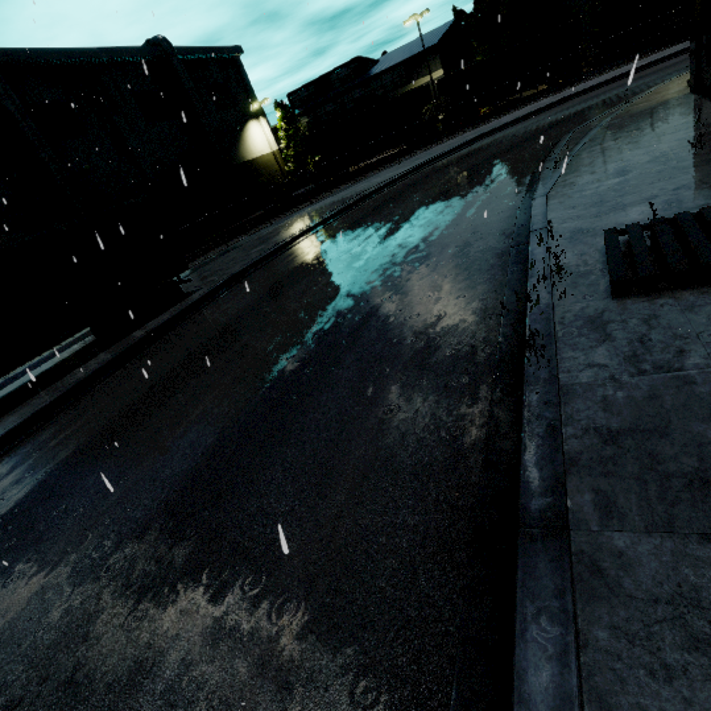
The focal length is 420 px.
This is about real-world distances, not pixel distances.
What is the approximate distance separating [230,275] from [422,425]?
14168mm

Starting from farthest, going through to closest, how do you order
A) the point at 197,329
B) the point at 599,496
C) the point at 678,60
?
1. the point at 678,60
2. the point at 197,329
3. the point at 599,496

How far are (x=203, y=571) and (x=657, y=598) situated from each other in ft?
12.5

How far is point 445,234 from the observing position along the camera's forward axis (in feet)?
38.0

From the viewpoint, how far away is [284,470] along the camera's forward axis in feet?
16.7

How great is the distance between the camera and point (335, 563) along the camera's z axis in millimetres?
3618

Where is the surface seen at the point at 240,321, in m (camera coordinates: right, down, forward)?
(-3.12, -0.91, 11.74)

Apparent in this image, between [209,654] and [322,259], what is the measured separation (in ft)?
41.6

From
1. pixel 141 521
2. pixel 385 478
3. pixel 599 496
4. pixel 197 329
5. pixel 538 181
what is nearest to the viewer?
pixel 599 496

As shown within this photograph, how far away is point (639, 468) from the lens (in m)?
2.98

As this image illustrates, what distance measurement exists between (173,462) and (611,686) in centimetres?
588

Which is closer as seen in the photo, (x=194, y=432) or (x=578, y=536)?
(x=578, y=536)

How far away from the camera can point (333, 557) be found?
145 inches

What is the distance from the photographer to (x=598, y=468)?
123 inches

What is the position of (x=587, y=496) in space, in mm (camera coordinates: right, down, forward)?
(1688, 1028, 2950)

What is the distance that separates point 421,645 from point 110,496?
523 cm

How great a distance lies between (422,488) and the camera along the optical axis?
3.98 meters

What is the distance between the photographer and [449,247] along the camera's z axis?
10.4 meters

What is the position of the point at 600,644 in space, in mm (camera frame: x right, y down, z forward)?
(1336, 1574, 2166)

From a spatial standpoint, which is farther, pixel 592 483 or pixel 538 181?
pixel 538 181

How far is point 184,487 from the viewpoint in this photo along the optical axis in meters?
5.62

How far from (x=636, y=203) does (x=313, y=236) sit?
554 inches
